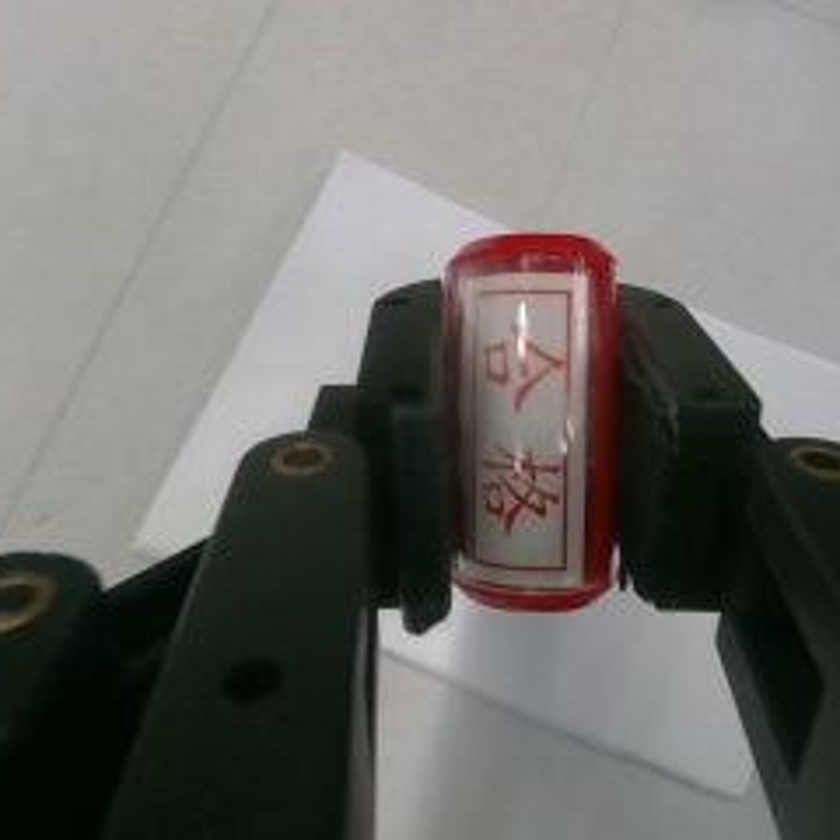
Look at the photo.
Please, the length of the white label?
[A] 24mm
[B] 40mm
B
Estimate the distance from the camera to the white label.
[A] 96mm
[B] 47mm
A
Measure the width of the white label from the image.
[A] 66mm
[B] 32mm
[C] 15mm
C
